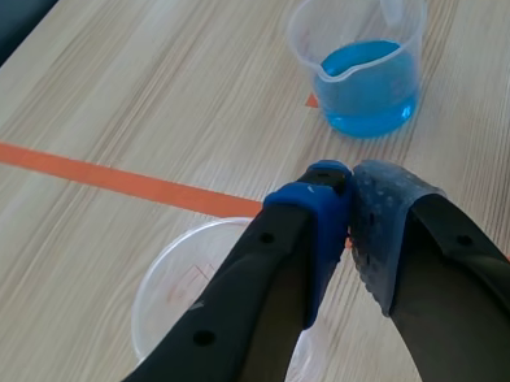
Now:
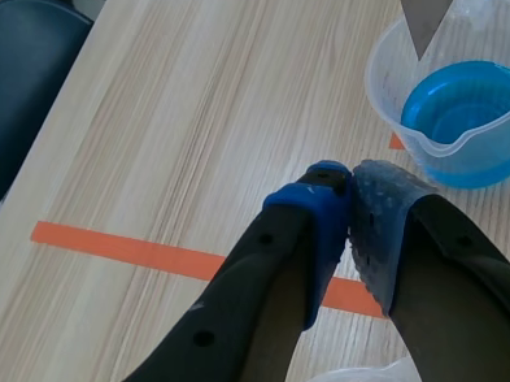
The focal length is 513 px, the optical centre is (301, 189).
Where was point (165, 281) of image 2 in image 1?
[94, 193]
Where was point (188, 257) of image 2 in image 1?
[120, 176]
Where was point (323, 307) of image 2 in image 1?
[227, 219]
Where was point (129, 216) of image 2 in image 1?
[71, 141]
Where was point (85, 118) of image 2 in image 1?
[46, 61]
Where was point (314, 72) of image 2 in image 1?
[256, 44]
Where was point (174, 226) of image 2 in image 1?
[111, 151]
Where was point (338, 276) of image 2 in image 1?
[244, 196]
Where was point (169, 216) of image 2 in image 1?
[108, 143]
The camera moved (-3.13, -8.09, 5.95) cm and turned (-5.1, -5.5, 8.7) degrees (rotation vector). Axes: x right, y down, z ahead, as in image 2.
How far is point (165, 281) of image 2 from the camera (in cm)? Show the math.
In image 1: (94, 193)
Lens distortion: small
Corrected for the turn = (94, 193) rotated by (5.1, 5.5, -8.7) degrees = (148, 175)
Disparity in y = 175 - 281 = -106 px
Pixels from centre = 175 - 189 = -14 px
Depth = (focal length * move down - pixels from centre * move ahead) / disparity = (513 * (-8.09) - (-14) * 5.95) / (-106) = (-4150.17 - (-83.3)) / (-106) = -4066.87 / (-106) = 38.4 cm
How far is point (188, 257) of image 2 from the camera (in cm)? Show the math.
In image 1: (120, 176)
Lens distortion: small
Corrected for the turn = (120, 176) rotated by (5.1, 5.5, -8.7) degrees = (170, 155)
Disparity in y = 155 - 257 = -102 px
Pixels from centre = 155 - 189 = -34 px
Depth = (focal length * move down - pixels from centre * move ahead) / disparity = (513 * (-8.09) - (-34) * 5.95) / (-102) = (-4150.17 - (-202.3)) / (-102) = -3947.87 / (-102) = 38.7 cm
